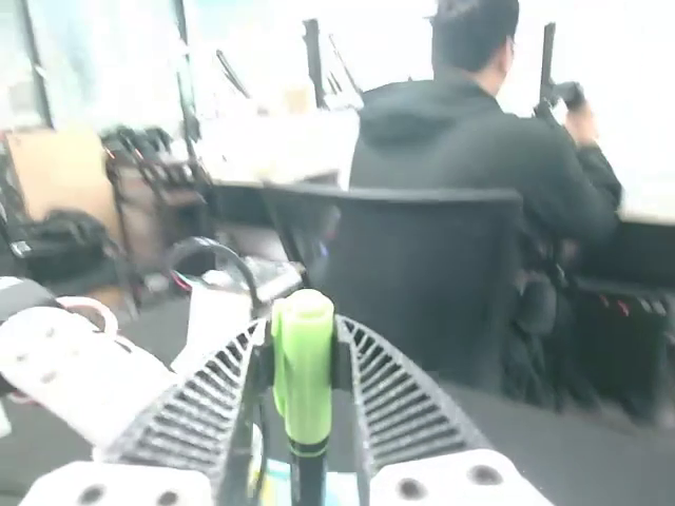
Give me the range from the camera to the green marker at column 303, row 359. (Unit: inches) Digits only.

4.7

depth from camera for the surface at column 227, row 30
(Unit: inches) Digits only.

105.7

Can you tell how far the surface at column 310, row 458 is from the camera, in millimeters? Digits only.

140

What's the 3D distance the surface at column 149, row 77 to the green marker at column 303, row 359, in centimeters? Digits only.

336.4

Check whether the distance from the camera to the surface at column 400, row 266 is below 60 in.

yes

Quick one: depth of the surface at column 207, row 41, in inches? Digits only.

109.7

